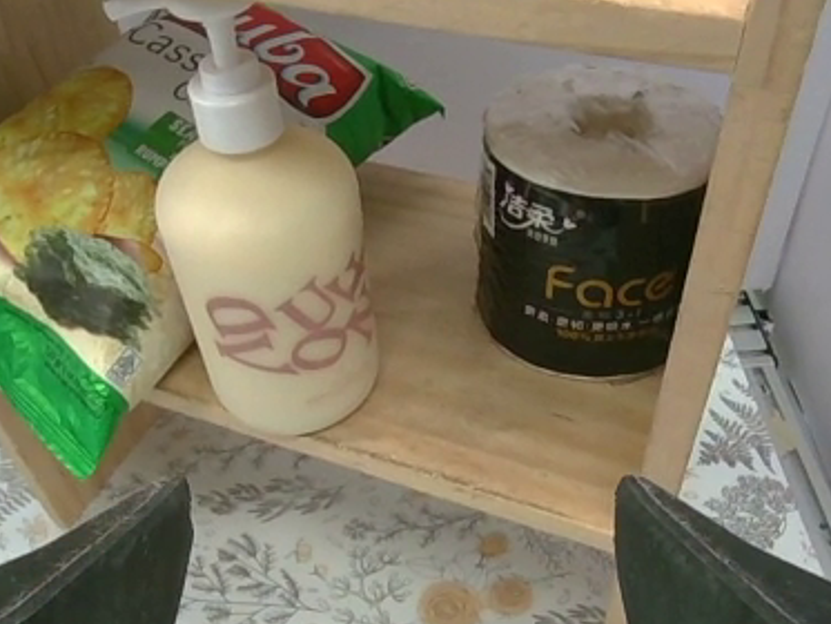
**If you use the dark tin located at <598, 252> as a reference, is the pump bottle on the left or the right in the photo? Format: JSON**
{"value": "left"}

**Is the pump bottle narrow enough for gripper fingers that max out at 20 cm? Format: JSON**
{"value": true}

